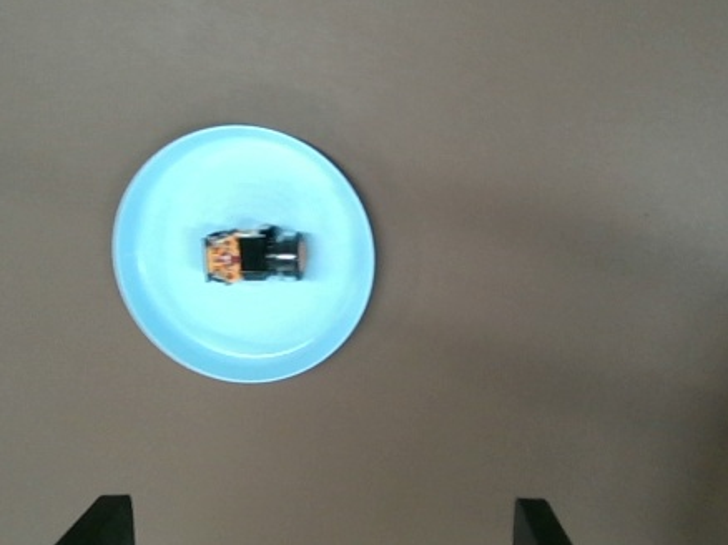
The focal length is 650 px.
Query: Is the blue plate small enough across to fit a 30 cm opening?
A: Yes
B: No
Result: A: Yes
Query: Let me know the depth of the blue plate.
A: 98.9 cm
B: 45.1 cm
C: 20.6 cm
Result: B: 45.1 cm
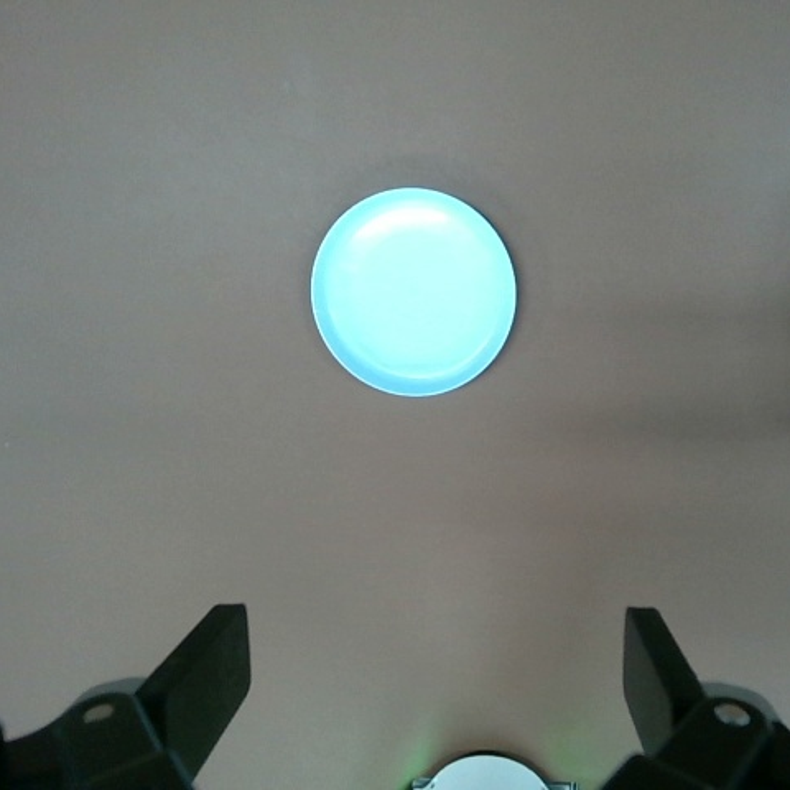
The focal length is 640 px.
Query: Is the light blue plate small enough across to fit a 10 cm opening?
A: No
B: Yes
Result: A: No
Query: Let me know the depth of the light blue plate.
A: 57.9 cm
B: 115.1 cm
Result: A: 57.9 cm
